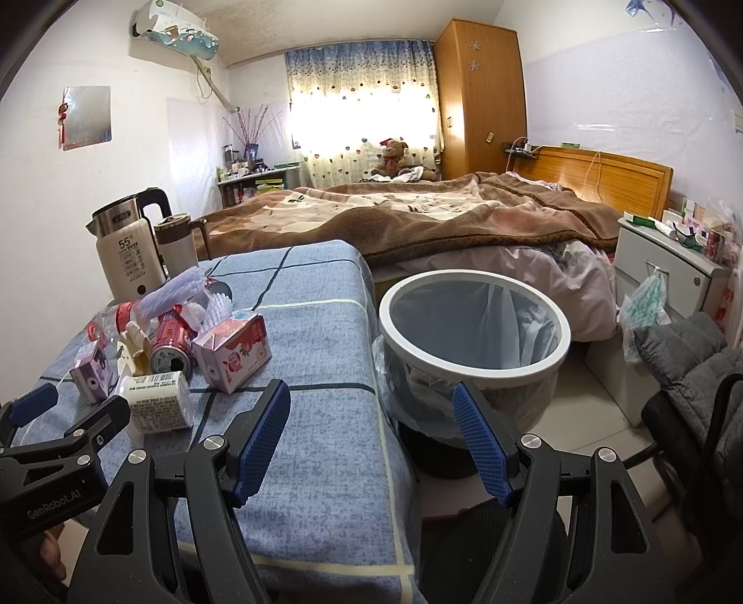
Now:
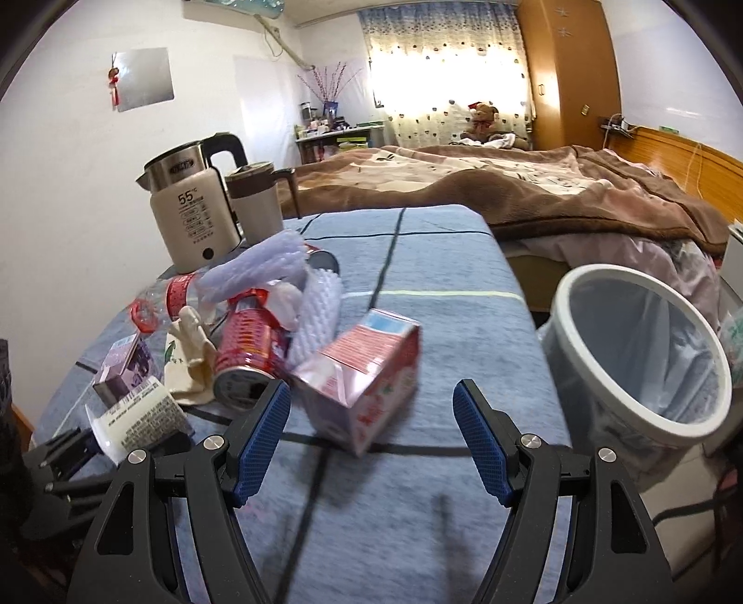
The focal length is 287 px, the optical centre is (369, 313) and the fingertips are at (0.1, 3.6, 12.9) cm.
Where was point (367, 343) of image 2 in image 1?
[231, 325]
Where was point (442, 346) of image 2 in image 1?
[289, 335]
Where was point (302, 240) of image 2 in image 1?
[205, 274]
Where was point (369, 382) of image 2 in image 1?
[227, 341]
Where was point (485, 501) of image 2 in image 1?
[305, 411]
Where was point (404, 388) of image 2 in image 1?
[259, 357]
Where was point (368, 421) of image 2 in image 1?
[231, 367]
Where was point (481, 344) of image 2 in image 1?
[314, 331]
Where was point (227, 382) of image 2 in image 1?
[157, 359]
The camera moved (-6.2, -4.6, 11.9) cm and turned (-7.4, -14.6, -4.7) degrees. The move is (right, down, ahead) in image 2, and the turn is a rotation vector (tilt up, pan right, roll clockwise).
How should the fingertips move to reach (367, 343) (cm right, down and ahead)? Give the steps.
In image 1: (231, 325)
Lens distortion: small
With the camera's turn undone = (231, 325) rotated by (7.4, 14.6, 4.7) degrees = (313, 281)
Disparity in y = 281 − 343 = -62 px
Pixels from centre = 281 − 313 = -32 px
Depth = (focal length × move down − pixels from centre × move ahead) / disparity = (287 × (-4.6) − (-32) × 11.9) / (-62) = (-1320.2 − (-380.8)) / (-62) = -939.4 / (-62) = 15.2 cm
Right of the camera = (x − centre x) × depth / focal length = (367 − 369) × 15.2 / 287 = -0.1 cm
Down from the camera = (y − centre y) × depth / focal length = (343 − 313) × 15.2 / 287 = 1.6 cm
From the fingertips = (right, down, depth) − fingertips = (-0.1, 1.6, 15.2) − (0.1, 3.6, 12.9) = (-0.2, -2.0, 2.3) cm
Between the fingers? no
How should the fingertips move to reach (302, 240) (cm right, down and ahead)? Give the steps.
In image 1: (205, 274)
Lens distortion: too large to triangulate
Depth ≈ 21.1 cm
Right of the camera ≈ -5.2 cm
Down from the camera ≈ -5.5 cm
From the fingertips = (right, down, depth) − fingertips = (-5.2, -5.5, 21.1) − (0.1, 3.6, 12.9) = (-5.3, -9.1, 8.2) cm
Between the fingers? no
